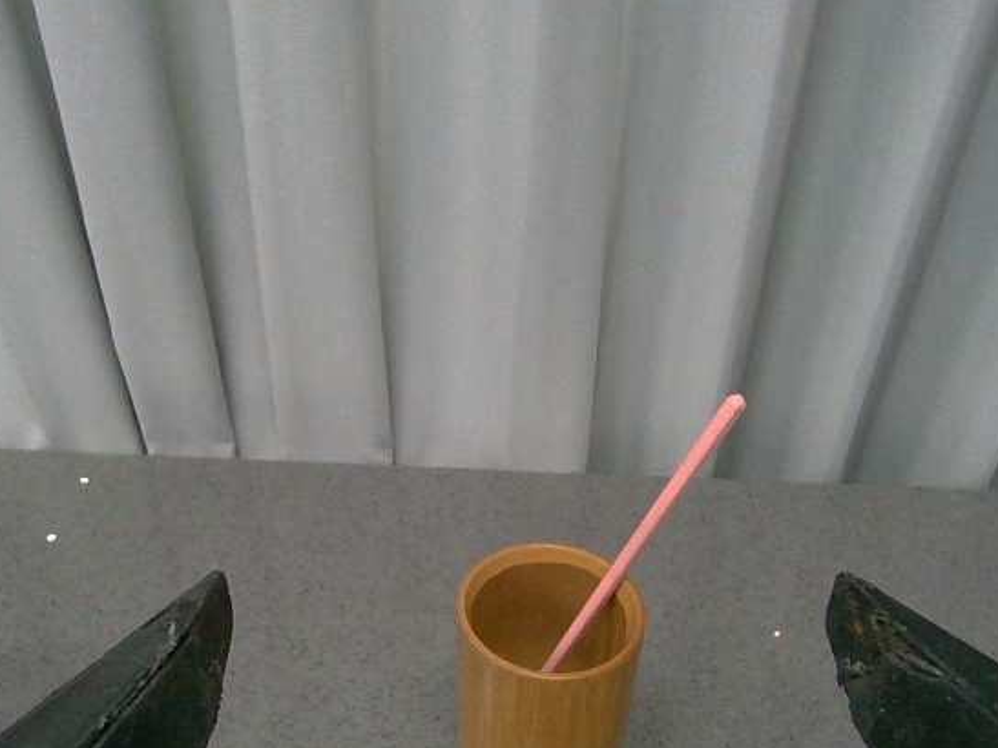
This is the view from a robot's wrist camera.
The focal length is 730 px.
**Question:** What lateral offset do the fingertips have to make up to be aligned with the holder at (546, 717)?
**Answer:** 29 millimeters right

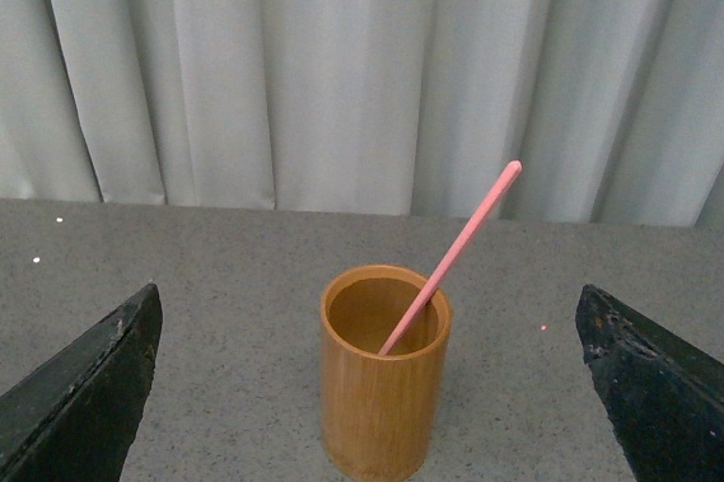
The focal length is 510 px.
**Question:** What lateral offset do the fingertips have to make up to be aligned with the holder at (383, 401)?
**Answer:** 31 millimeters right

